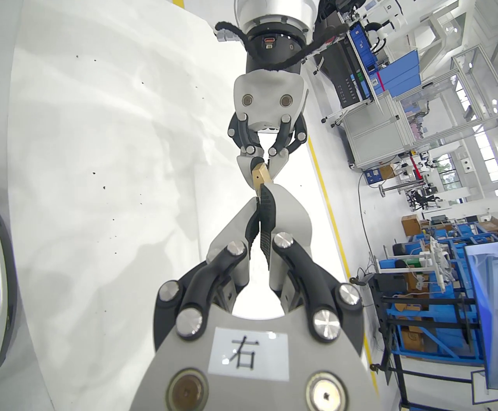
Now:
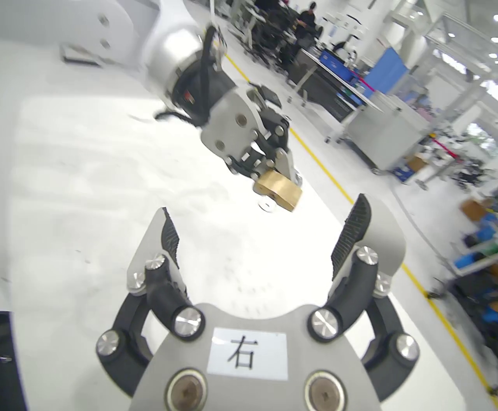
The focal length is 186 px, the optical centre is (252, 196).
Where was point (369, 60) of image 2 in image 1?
[390, 53]
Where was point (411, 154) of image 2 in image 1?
[387, 162]
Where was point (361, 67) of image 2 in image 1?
[381, 57]
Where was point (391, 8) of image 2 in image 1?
[433, 10]
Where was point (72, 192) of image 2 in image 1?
[85, 97]
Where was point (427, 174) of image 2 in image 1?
[390, 183]
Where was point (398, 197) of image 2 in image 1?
[359, 195]
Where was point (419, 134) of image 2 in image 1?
[402, 147]
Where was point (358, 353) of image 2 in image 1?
hidden
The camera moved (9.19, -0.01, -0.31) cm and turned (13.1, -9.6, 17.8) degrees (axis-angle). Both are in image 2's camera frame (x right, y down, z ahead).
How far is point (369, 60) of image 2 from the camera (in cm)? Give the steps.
Same point in image 1: (390, 53)
Lens distortion: too large to triangulate
Estimated depth ~ 583.2 cm
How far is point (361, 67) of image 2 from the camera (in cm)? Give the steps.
Same point in image 1: (381, 57)
Lens distortion: too large to triangulate
Estimated depth ~ 607.7 cm
